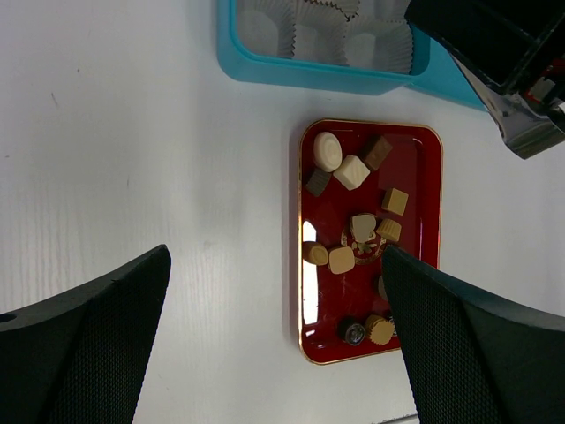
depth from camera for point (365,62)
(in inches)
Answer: 13.7
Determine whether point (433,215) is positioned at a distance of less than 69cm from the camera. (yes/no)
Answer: yes
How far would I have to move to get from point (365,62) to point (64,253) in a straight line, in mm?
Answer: 326
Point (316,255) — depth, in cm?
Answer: 33.3
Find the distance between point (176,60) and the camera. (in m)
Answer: 0.291
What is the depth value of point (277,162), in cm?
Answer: 32.8
